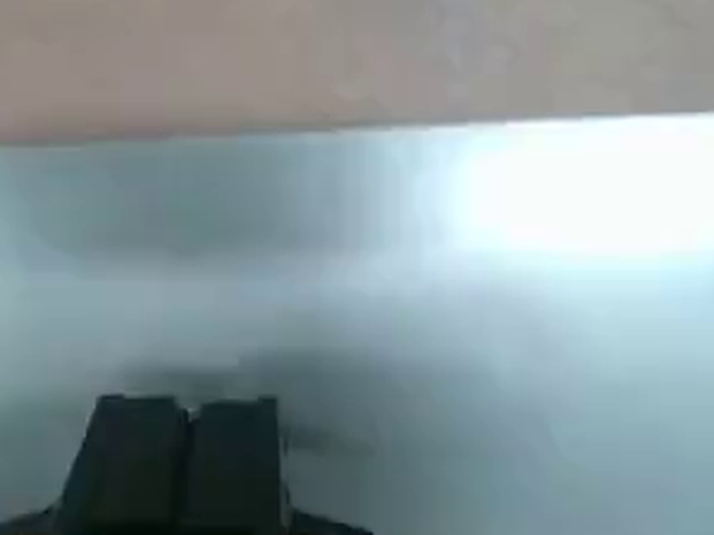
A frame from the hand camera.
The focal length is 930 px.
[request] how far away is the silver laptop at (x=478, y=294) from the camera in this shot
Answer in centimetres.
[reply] 21 cm
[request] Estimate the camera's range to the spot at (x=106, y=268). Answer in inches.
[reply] 8 in
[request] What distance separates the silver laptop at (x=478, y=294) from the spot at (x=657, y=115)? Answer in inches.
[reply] 2 in
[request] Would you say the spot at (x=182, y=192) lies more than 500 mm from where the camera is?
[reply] no
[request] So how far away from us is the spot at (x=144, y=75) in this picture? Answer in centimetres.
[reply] 21 cm
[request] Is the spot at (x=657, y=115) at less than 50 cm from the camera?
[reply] yes
